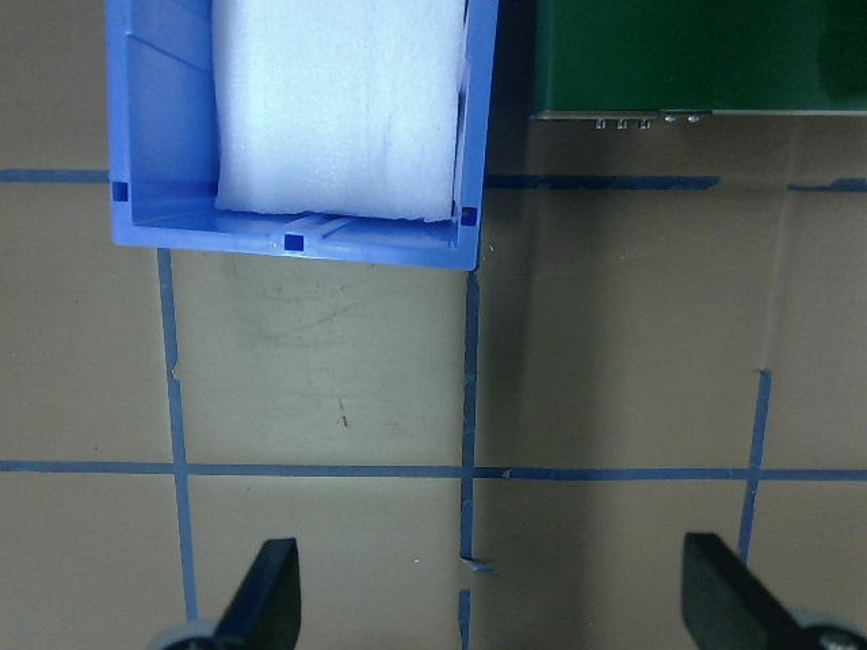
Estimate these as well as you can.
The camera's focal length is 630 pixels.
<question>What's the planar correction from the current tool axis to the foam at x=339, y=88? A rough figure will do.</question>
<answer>8 cm to the left, 19 cm up.</answer>
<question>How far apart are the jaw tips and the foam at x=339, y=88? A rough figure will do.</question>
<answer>About 35 cm.</answer>
